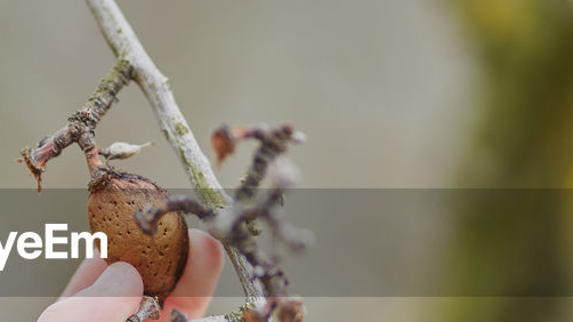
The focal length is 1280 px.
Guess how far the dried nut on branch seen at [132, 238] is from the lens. 29.8 centimeters.
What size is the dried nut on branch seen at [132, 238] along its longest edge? 3.3 centimeters.
